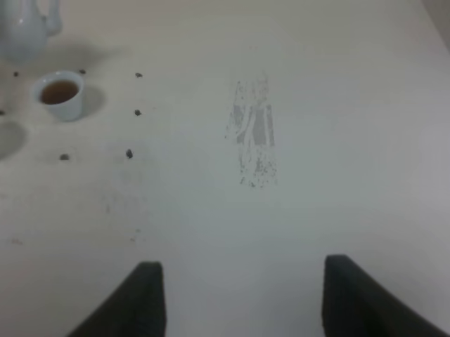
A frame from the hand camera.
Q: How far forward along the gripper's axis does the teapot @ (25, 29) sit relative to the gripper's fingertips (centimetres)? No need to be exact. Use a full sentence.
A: In the gripper's forward direction, the gap from the tips to the teapot @ (25, 29) measures 37 centimetres.
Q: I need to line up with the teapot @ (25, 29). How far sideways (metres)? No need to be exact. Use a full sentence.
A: For the fingers to line up with the teapot @ (25, 29), the hand should shift 0.21 metres left.
